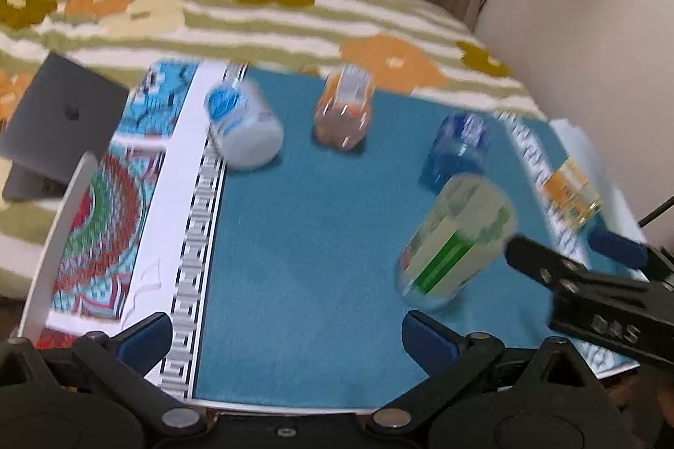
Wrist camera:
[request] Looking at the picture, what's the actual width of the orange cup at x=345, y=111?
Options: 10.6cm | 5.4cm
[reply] 5.4cm
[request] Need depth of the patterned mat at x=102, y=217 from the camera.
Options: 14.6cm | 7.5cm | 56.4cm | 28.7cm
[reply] 28.7cm
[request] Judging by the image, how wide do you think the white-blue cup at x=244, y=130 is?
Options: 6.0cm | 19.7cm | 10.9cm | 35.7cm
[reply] 6.0cm
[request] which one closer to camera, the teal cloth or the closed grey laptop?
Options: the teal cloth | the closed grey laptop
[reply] the teal cloth
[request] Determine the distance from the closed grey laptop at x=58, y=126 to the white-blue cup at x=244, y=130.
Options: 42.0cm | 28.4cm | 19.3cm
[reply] 42.0cm
